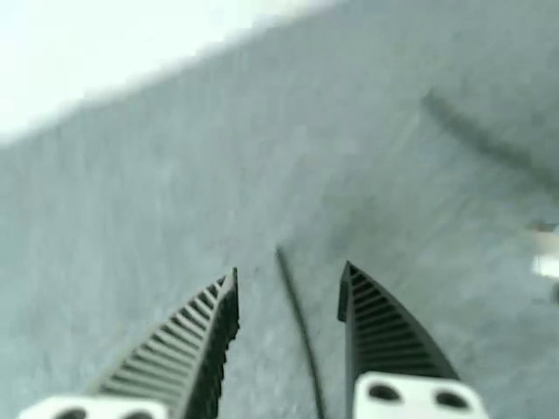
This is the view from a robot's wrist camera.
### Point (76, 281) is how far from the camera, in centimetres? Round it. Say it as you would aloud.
Thirty-two centimetres

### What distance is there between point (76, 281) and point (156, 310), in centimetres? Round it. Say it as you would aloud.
Eight centimetres

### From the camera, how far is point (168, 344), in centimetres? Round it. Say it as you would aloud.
Nine centimetres

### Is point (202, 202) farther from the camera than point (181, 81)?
No

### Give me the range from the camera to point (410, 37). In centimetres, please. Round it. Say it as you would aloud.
Thirty-five centimetres

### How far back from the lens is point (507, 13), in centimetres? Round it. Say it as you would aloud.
Thirty-four centimetres

